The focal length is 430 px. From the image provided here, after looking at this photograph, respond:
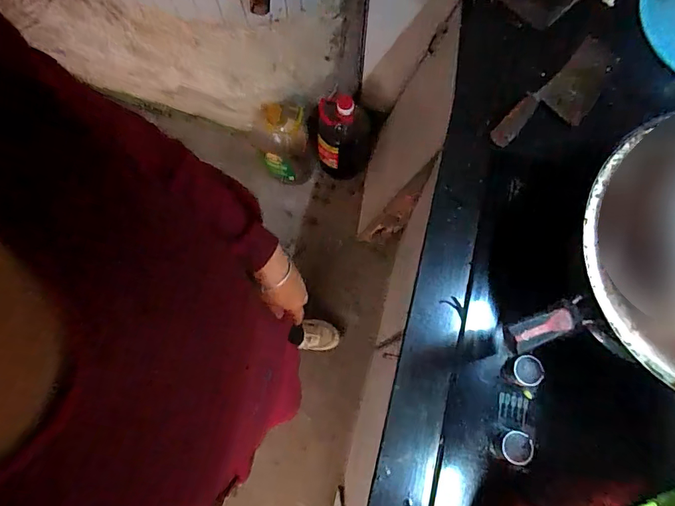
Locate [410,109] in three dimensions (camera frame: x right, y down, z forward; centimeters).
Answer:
(20.6, -40.5, 119.7)

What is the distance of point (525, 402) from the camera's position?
0.550 m

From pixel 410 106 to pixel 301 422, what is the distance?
1.008m

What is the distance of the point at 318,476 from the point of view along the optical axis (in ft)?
4.101

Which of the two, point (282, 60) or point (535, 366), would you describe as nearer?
point (535, 366)

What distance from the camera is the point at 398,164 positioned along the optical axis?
1.311 meters

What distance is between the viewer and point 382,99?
124.4cm

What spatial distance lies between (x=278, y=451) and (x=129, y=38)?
1208mm

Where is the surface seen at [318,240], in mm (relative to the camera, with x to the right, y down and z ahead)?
(-65, -42, 1467)

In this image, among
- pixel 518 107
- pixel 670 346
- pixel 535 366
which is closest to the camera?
pixel 670 346

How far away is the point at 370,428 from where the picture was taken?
1.307 metres

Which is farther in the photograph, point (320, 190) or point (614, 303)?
point (320, 190)

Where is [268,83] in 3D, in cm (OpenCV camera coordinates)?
(-18.2, -45.0, 112.8)

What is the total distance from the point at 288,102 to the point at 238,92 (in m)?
0.141

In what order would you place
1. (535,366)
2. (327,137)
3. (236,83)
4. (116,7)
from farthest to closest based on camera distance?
1. (327,137)
2. (236,83)
3. (116,7)
4. (535,366)

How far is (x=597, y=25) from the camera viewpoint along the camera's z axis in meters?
0.708

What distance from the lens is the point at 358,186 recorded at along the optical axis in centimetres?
139.8

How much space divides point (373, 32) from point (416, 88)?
181mm

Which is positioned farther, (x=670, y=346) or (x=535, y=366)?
(x=535, y=366)

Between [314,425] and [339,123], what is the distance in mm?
926

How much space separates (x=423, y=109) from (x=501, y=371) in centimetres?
83.1

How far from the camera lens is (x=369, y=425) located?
1.312 meters

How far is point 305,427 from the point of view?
4.369 ft
